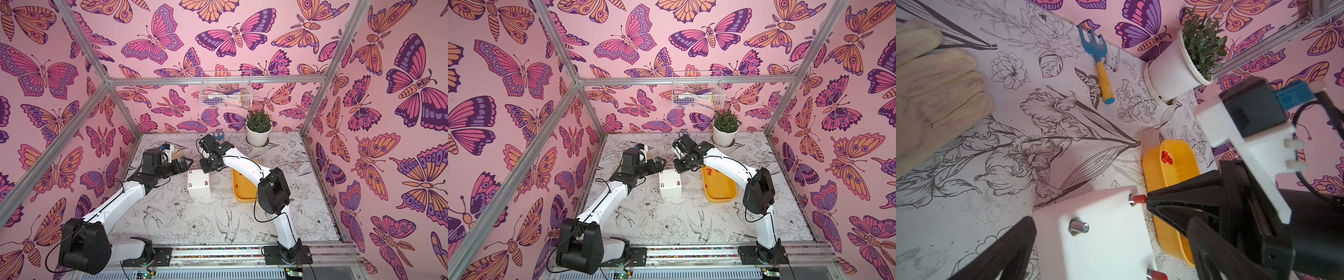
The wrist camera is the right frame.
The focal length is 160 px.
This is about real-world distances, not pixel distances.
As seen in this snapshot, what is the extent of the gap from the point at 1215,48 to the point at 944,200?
584 millimetres

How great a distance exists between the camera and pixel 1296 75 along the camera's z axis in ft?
1.782

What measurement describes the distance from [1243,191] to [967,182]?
294 mm

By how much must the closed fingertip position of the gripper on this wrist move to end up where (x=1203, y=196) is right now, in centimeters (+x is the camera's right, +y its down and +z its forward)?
(8.1, 0.0, 4.5)

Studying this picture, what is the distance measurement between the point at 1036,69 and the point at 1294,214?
367 mm

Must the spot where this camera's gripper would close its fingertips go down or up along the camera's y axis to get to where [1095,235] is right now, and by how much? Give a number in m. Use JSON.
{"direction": "down", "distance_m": 0.041}

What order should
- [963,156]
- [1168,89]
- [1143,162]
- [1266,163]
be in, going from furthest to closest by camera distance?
[1168,89]
[1143,162]
[963,156]
[1266,163]

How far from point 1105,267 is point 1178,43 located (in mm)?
474

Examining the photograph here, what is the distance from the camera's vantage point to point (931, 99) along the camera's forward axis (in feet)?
0.607

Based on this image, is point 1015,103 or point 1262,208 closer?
point 1262,208

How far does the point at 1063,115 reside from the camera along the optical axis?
0.298 m

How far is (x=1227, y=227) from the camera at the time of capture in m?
0.126

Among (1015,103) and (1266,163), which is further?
(1015,103)

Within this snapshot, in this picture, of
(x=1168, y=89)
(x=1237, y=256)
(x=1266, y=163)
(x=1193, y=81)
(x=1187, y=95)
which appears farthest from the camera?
(x=1187, y=95)

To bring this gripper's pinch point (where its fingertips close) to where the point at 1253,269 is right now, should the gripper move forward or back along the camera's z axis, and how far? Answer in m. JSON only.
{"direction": "back", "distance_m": 0.037}

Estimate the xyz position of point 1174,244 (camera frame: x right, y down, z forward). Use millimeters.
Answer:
(121, 193, 303)

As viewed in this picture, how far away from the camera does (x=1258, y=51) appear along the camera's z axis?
1.994ft

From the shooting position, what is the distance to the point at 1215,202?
0.129m

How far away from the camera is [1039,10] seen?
335mm

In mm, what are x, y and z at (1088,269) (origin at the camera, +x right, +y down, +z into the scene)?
(-22, 114, 145)

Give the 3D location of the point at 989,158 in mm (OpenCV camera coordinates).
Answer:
(-165, 26, 212)

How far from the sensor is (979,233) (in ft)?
0.610

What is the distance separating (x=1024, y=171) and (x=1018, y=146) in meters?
0.036

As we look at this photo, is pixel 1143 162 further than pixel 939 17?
Yes

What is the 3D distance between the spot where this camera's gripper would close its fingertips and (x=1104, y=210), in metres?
0.080

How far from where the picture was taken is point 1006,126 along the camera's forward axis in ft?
0.769
